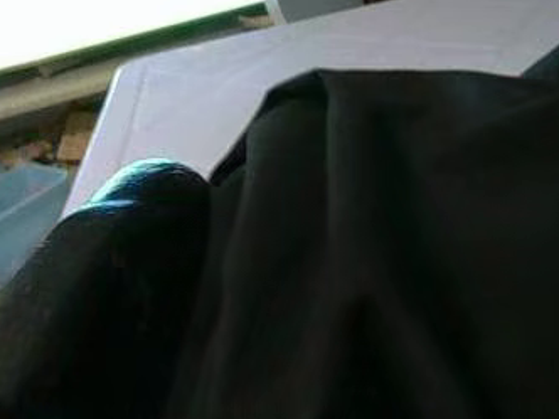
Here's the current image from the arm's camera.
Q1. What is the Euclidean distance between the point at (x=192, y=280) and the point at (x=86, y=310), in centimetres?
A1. 2.7

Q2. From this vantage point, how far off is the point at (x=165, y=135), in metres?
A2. 0.464

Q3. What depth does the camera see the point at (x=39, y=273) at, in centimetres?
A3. 7.3

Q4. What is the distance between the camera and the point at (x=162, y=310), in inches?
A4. 3.4

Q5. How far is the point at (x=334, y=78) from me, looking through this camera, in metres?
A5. 0.240

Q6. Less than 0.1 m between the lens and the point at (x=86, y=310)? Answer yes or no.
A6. yes

